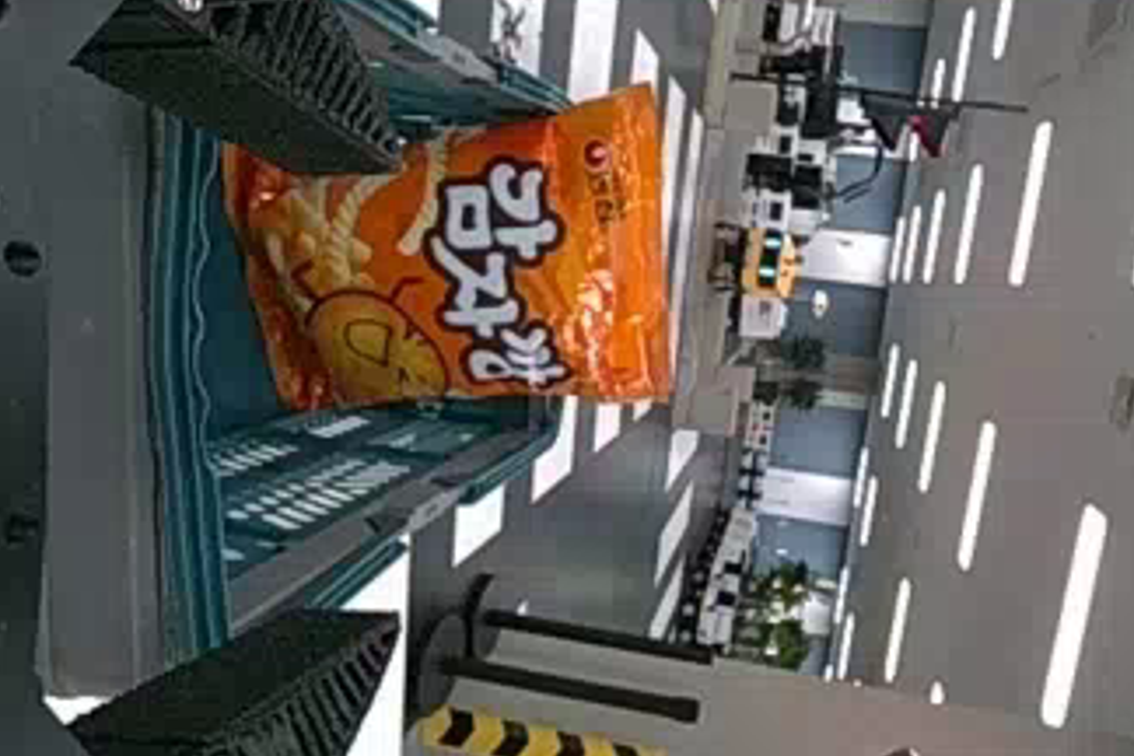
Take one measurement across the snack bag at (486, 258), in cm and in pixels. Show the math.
True size: about 21.7 cm
Endpoints: (251, 282), (658, 242)
Size in the image = sqrt((658 - 251)^2 + (282 - 242)^2) = 409 px
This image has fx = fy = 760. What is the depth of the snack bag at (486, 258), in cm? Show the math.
Depth = focal length * true size / size in the image = 760 * 21.7 / 409 = 40.3 cm
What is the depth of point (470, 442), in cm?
42.9
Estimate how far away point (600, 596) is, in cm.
480.9
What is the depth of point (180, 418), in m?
0.184
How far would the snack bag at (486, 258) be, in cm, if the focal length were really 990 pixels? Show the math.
Depth = focal length * true size / size in the image = 990 * 21.7 / 409 = 52.5 cm
